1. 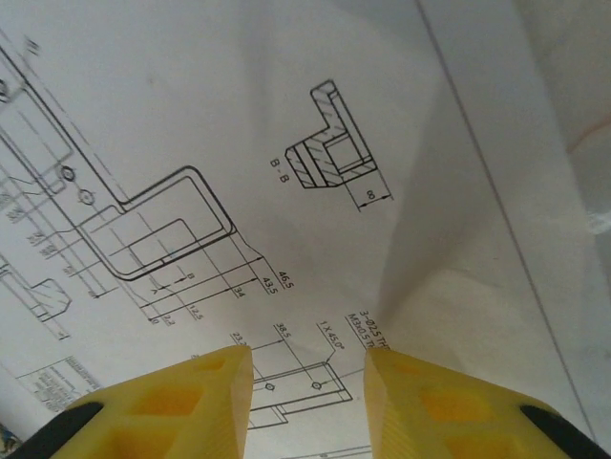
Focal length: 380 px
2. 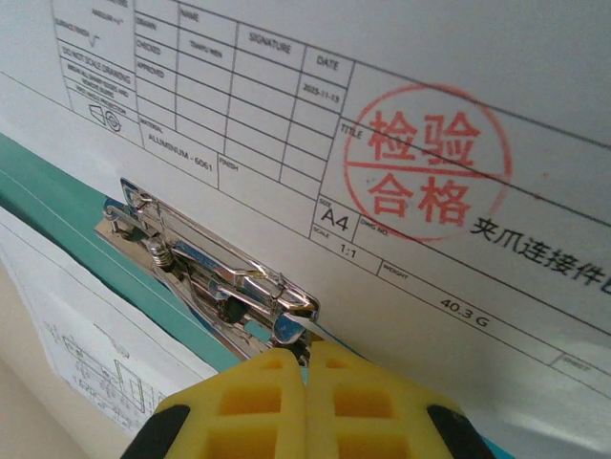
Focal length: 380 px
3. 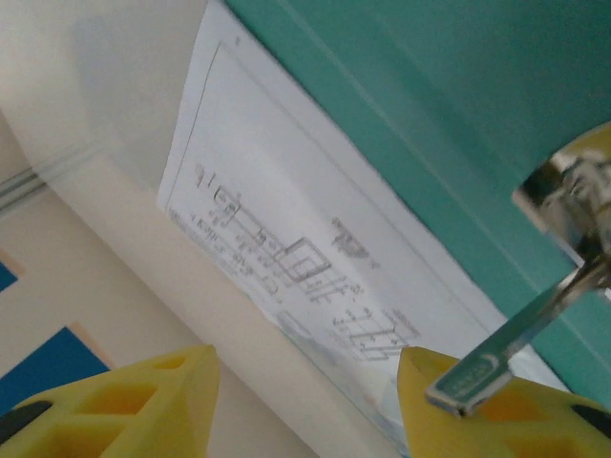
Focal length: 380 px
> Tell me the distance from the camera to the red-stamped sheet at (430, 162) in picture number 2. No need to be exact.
5 centimeters
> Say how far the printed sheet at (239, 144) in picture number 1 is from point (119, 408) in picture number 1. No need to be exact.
6 centimeters
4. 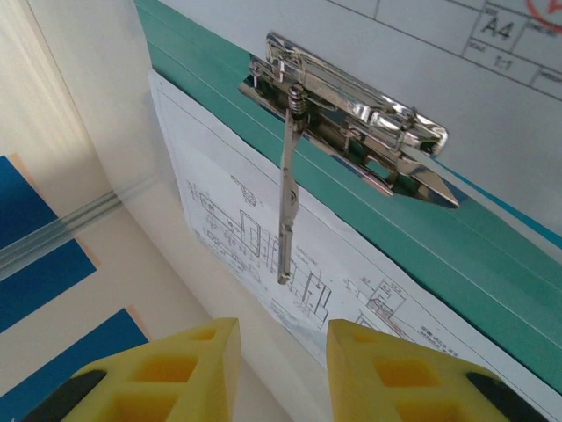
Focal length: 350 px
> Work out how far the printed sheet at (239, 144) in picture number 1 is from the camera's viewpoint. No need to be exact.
8 centimeters
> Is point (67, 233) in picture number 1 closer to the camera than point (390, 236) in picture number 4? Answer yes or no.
yes
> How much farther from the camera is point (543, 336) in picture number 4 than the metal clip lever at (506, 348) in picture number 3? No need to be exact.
4 centimeters
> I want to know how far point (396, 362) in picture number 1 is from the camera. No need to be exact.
8 centimeters
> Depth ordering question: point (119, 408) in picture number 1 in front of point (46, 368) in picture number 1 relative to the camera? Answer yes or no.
yes
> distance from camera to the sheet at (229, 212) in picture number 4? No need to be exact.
27 centimeters
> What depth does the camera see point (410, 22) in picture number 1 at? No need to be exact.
6 centimeters
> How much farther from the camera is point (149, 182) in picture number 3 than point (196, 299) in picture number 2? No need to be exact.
18 centimeters
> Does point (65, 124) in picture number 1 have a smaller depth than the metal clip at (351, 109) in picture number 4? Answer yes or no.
yes
